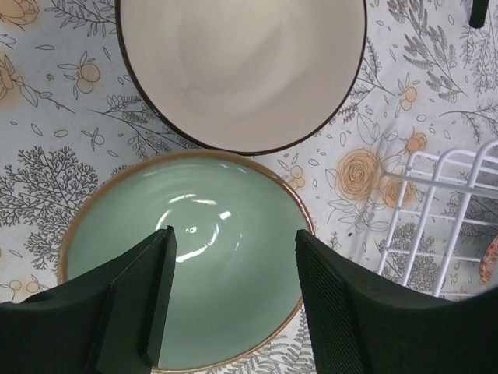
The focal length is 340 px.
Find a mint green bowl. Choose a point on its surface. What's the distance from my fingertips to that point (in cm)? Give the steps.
Where the fingertips would meet: pixel (233, 233), depth ~ 14.9 cm
Mint green bowl: pixel (208, 192), depth ~ 17.5 cm
Ahead = object depth - fingertip depth = 17.5 - 14.9 = 2.6 cm
Right of the fingertips ~ -1.4 cm
Down from the fingertips ~ -1.8 cm
Total distance = sqrt(ahead**2 + right**2 + down**2) = sqrt(2.6**2 + (-1.4)**2 + (-1.8)**2) = 3.5 cm
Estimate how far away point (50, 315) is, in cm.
5.2
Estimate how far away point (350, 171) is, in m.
0.246
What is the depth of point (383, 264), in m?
0.272
